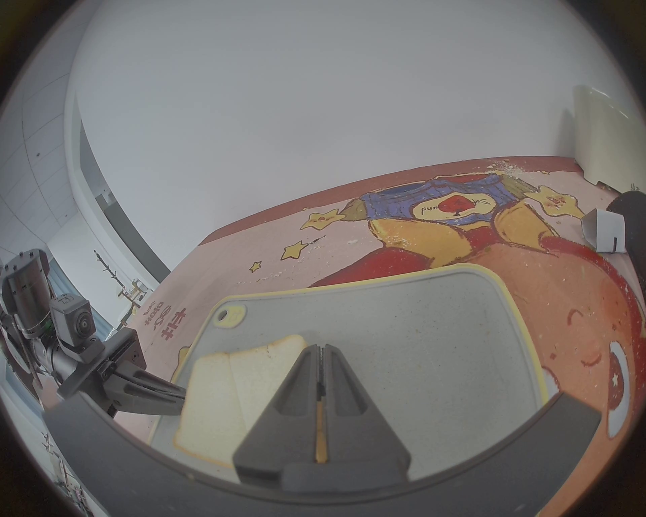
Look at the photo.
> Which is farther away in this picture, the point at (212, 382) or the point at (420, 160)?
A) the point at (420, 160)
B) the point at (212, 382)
A
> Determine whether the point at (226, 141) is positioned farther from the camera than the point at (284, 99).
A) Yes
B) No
A
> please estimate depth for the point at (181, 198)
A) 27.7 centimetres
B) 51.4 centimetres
B
